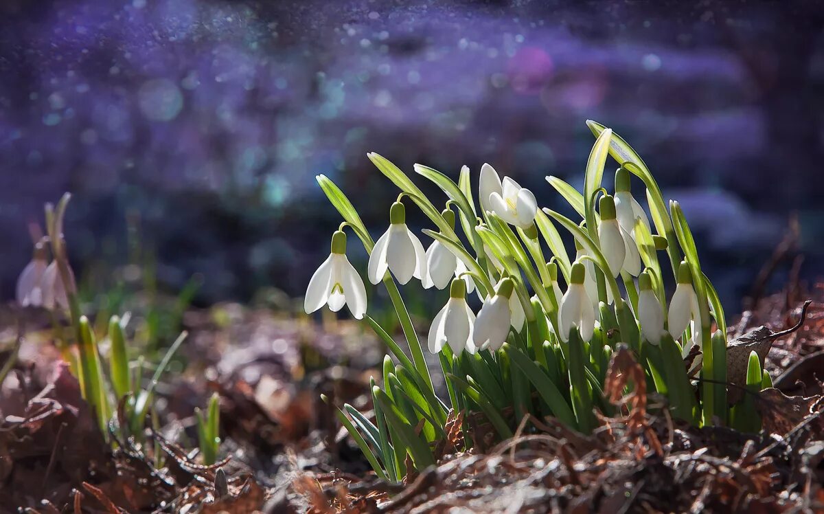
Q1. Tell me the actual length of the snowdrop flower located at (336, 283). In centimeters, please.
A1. 2.7

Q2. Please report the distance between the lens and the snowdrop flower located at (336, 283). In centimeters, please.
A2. 32.2

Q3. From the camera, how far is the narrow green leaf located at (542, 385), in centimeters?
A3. 30.2

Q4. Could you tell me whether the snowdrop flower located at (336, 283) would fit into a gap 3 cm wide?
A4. Yes

